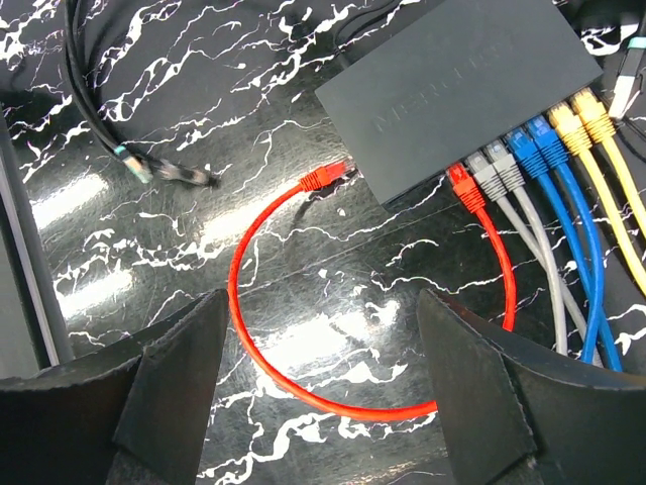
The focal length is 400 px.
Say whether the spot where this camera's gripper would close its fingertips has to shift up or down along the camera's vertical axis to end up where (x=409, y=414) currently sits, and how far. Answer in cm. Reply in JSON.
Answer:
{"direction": "down", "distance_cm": 7.4}

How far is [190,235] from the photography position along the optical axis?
34.2 centimetres

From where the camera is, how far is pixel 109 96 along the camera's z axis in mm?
372

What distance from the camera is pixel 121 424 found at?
2.86 inches

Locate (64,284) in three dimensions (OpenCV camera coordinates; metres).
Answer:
(-0.254, 0.036, 0.378)

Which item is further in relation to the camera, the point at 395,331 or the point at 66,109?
the point at 66,109

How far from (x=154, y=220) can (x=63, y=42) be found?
0.213m

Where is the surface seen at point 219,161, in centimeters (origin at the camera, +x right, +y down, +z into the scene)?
(-9.2, -7.3, 33.7)

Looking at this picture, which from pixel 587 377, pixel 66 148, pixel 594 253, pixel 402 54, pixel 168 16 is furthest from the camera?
pixel 66 148

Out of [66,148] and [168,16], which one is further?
[66,148]

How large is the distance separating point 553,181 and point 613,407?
0.257 m

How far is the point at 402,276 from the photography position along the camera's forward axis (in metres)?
0.292

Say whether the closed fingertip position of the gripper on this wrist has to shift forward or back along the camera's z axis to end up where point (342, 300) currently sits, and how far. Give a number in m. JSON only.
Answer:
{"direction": "forward", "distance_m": 0.154}

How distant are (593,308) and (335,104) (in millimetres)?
215

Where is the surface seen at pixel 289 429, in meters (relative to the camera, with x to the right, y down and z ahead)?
(-0.030, 0.144, 0.311)

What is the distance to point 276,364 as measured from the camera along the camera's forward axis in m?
0.316

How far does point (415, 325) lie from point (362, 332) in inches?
1.55

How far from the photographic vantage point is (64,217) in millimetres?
381

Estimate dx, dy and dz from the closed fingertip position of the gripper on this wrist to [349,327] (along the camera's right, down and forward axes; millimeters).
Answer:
(19, 42, 152)

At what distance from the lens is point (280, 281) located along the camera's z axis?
318mm

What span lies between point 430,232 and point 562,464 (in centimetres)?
23.3

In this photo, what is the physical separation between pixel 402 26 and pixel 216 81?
16.1 cm

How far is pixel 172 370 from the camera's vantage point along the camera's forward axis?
9.6 cm

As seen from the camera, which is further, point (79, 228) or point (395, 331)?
point (79, 228)

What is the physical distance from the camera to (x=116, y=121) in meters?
0.368

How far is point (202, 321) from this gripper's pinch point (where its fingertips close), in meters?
0.047

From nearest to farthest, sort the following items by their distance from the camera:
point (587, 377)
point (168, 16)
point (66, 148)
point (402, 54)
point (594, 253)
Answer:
point (587, 377), point (594, 253), point (402, 54), point (168, 16), point (66, 148)
